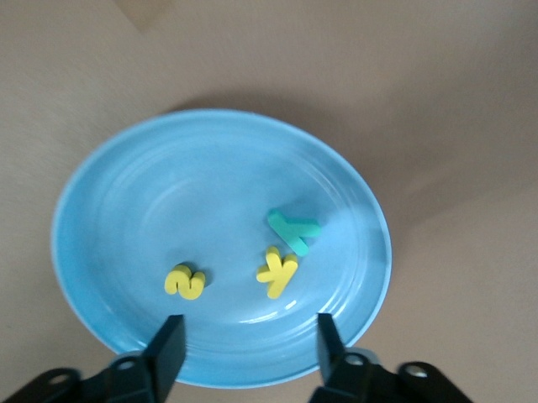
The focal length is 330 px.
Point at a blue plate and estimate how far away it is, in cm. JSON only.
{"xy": [110, 211], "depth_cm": 19.0}
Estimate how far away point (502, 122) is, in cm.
18.0
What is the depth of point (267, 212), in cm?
19.6
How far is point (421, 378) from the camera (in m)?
0.10
